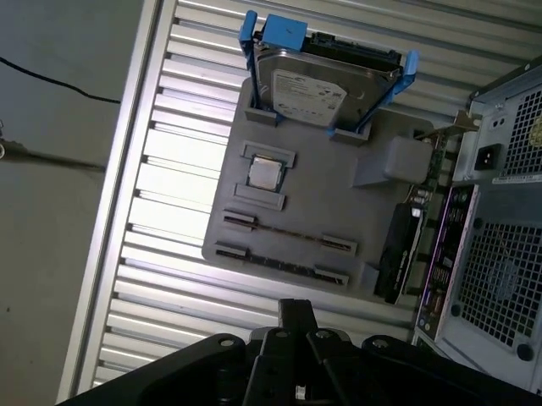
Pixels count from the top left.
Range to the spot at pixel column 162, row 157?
373 mm
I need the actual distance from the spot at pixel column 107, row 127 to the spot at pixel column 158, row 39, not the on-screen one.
872 mm
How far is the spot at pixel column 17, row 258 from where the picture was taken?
1147 mm
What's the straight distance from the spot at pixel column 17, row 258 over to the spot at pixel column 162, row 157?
1109 mm
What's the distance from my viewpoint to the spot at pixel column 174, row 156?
373 mm
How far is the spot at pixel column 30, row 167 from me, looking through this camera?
1139 mm
